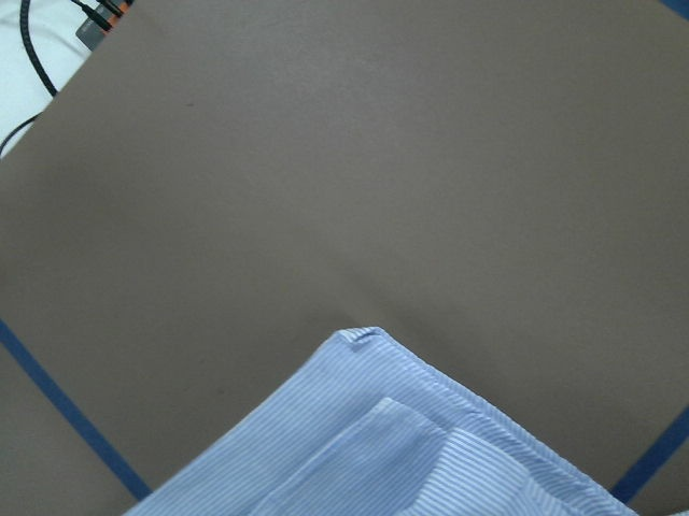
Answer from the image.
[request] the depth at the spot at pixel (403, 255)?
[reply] About 273 mm
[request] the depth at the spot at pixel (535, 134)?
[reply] About 268 mm
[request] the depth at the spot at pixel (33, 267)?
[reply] About 311 mm
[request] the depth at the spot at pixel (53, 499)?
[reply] About 291 mm
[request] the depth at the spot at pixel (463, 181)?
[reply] About 272 mm
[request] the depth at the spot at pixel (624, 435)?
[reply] About 244 mm
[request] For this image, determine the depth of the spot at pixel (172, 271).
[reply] About 295 mm
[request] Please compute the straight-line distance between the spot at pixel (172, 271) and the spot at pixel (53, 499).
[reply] About 151 mm
